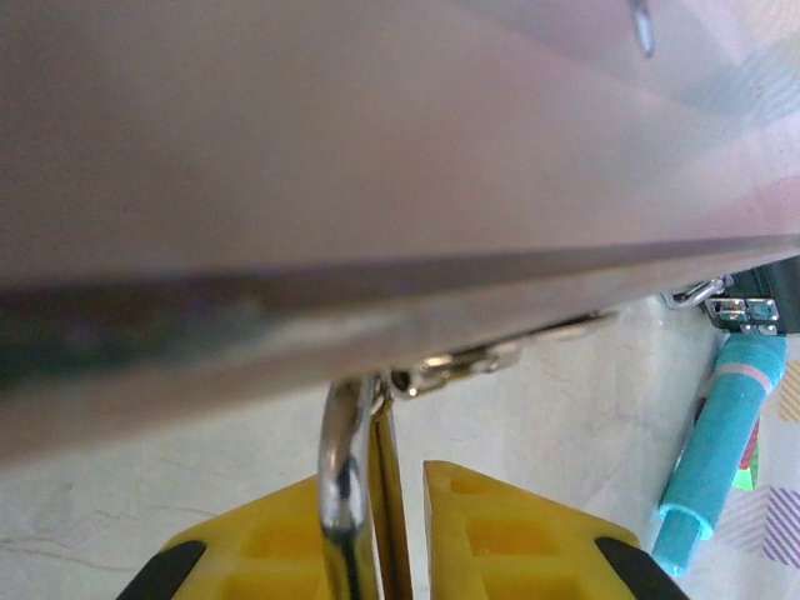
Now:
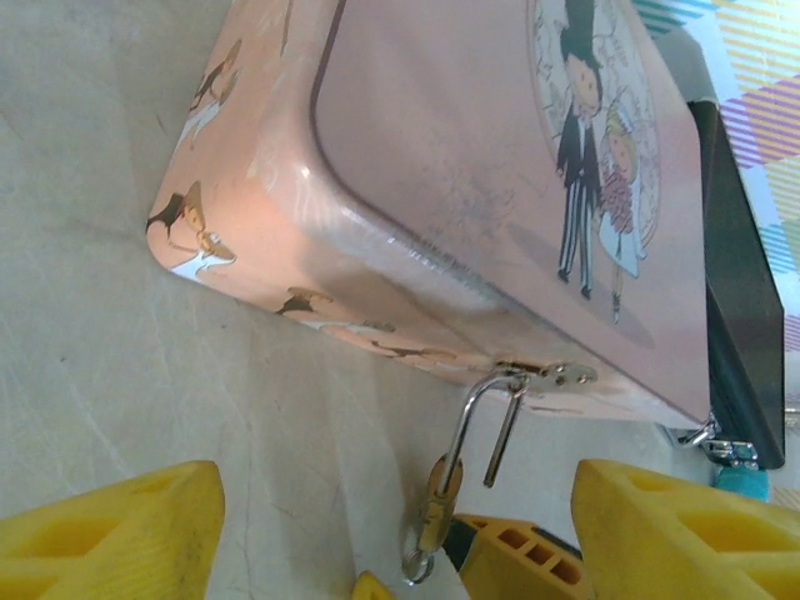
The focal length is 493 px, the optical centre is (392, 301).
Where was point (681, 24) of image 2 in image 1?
out of view
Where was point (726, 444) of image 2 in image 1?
[738, 302]
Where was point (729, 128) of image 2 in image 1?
out of view
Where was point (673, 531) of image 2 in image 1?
on the gripper
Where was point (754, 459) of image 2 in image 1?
[773, 320]
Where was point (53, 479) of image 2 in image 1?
out of view
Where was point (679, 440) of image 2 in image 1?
[675, 297]
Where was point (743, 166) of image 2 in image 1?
out of view
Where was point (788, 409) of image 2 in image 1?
out of view
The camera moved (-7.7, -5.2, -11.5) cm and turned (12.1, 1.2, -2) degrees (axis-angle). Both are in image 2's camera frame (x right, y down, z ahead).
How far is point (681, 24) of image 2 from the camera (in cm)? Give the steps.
Match in image 1: out of view, so can't triangulate
Depth ≈ 42.1 cm
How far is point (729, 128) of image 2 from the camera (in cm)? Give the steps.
Match in image 1: out of view, so can't triangulate
Depth ≈ 47.7 cm
